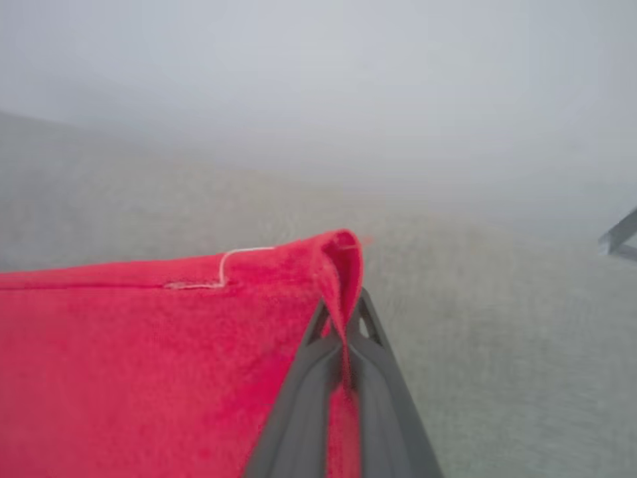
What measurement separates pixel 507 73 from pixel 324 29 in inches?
6.62

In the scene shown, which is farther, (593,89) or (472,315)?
(593,89)

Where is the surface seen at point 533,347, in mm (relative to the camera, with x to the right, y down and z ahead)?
(120, 60, 169)

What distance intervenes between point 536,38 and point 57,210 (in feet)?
1.411

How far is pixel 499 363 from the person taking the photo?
0.167 m

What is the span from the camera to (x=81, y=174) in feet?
1.099

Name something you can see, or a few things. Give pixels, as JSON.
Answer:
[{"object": "garment", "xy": [118, 359]}]

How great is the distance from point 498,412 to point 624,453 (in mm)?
61

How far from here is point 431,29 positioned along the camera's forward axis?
28.7cm

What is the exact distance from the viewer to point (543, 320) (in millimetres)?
177

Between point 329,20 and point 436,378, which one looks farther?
point 329,20

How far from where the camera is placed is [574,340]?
0.549ft

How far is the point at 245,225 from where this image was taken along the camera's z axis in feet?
0.843

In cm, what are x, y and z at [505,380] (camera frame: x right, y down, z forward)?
(10.0, 7.5, 16.1)

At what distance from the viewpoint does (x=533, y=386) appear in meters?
0.158

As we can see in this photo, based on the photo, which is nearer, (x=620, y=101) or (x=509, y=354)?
(x=509, y=354)

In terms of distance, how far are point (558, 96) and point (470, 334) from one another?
242 mm

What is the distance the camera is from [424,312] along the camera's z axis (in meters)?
0.191
